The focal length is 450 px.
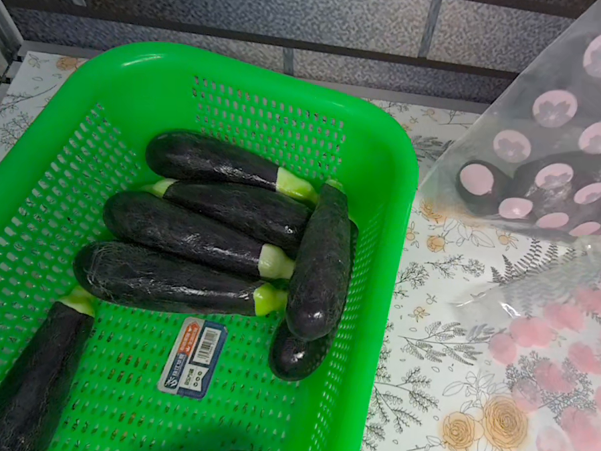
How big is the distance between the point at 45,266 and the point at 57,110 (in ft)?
0.333

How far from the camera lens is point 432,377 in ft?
1.180

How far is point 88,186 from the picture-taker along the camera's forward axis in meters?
0.381

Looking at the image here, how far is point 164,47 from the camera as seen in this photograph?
379 mm

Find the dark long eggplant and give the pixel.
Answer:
(539, 179)

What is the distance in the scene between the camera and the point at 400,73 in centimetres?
52.0

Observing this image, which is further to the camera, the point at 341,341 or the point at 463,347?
the point at 463,347

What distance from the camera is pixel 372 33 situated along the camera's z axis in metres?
0.482

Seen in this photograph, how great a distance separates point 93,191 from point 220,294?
12.4 cm

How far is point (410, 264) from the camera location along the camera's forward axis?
409mm

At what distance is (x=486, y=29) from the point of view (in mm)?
459

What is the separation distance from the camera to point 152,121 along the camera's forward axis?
40.8 cm

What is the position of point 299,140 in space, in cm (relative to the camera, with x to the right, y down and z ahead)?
(0.3, -6.8, 39.8)

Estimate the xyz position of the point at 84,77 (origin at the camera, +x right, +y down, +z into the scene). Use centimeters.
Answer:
(-15.0, -10.0, 37.2)

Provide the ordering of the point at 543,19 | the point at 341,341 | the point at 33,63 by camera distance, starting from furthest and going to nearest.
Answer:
the point at 33,63 → the point at 543,19 → the point at 341,341

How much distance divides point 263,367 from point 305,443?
2.54 inches

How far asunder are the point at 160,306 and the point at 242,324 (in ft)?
0.200

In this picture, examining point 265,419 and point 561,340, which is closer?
point 265,419
